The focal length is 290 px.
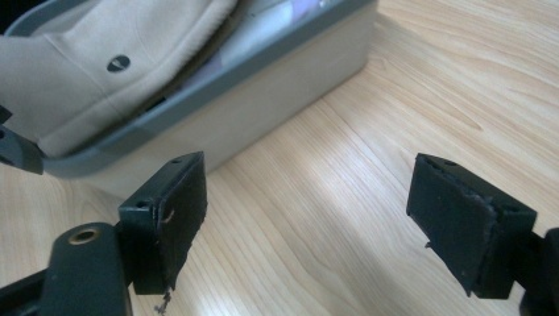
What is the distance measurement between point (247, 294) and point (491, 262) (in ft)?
0.500

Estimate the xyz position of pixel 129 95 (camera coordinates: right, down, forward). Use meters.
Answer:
(-0.097, -0.040, 0.185)

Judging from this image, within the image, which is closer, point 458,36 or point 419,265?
point 419,265

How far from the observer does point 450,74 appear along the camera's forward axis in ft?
0.796

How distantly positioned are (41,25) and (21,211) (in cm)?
16.2

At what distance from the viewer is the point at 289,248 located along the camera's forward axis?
0.640 ft

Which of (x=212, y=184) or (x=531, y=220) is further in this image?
(x=212, y=184)

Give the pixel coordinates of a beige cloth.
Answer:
(79, 73)

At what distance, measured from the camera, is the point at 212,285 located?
7.55 inches

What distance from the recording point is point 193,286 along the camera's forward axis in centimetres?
19.3

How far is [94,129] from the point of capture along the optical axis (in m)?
0.170

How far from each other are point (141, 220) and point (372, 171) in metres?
0.178

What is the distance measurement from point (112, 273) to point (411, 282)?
17.2cm

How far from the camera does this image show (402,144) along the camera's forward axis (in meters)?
0.219

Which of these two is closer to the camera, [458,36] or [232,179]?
[232,179]

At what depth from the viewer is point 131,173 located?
17.9 centimetres

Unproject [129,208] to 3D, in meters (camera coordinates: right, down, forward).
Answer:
(-0.033, 0.011, 0.063)

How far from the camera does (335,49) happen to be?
21.0 centimetres
